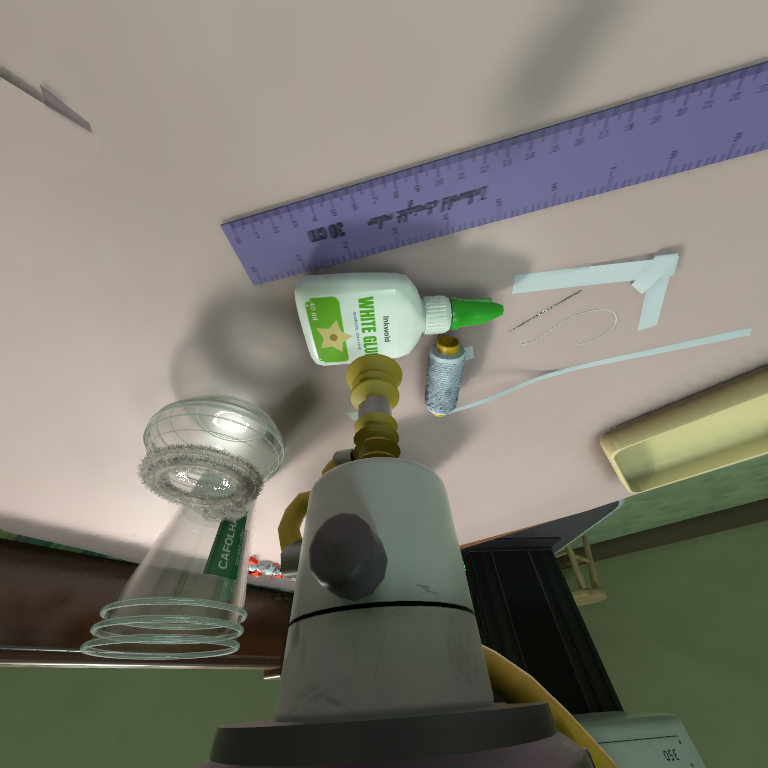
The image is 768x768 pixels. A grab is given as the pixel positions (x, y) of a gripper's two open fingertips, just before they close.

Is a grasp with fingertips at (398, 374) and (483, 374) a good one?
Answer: Yes

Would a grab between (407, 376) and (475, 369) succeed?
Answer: Yes

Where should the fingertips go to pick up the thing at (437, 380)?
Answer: [[410, 371], [473, 367]]

